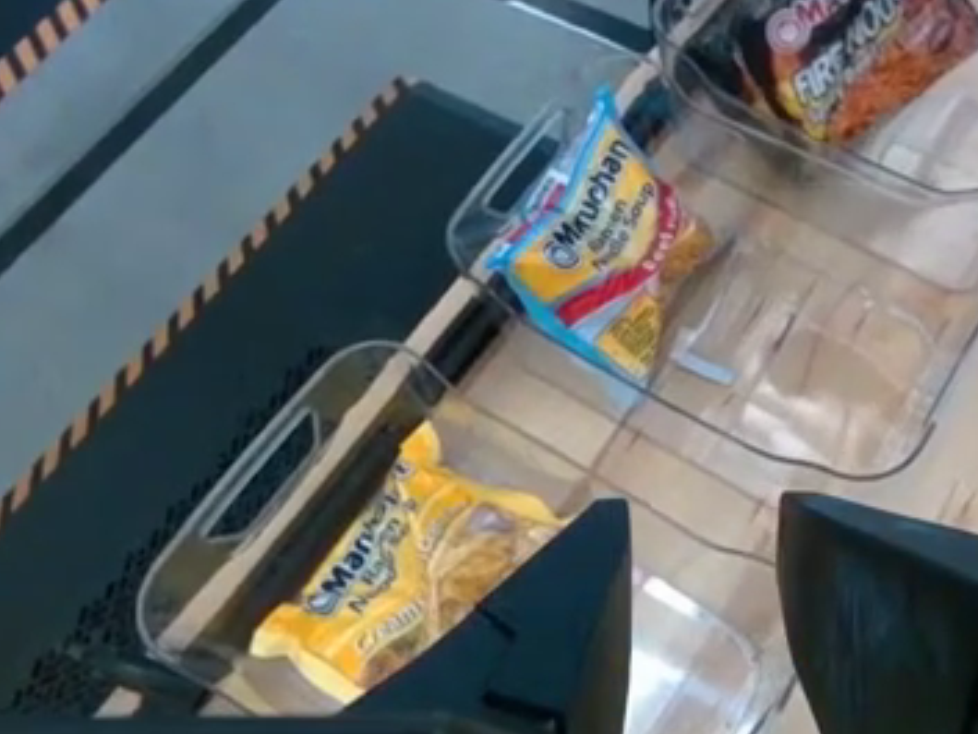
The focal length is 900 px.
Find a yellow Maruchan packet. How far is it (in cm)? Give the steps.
Location: (447, 530)
Edge pixels: (322, 688), (481, 486)
Span in the image = √((481 - 322)² + (688 - 486)²) = 257 px
Real span ≈ 12.5 cm
Depth = focal length × real span / span in the image = 900 × 12.5 / 257 = 43.8 cm
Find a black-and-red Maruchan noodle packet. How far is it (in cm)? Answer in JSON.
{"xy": [851, 37], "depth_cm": 51.1}
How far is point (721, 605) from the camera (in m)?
0.469
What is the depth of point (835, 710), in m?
0.086
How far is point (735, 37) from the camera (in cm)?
55.4
